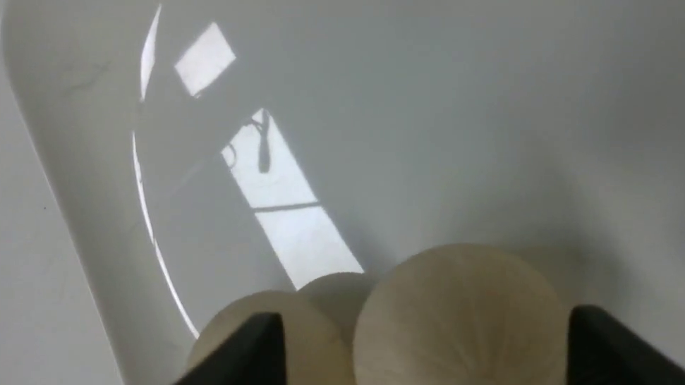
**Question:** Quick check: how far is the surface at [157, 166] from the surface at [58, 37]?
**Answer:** 7.0 cm.

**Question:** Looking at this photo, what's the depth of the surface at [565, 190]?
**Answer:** 16.2 cm.

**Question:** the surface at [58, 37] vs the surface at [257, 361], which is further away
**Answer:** The surface at [58, 37].

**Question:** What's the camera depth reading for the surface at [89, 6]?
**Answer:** 25.9 cm.

